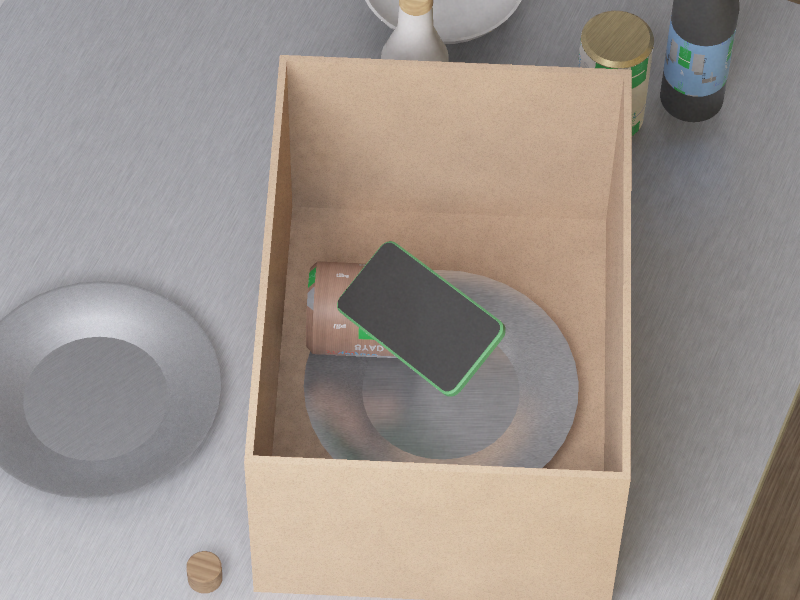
[INFO] estimated depth of the plate near 102,389: 2.49 metres.
[INFO] the phone near 421,318 distance from lens: 2.37 metres.
[INFO] real distance the phone near 421,318 to the plate near 102,389: 0.31 metres.
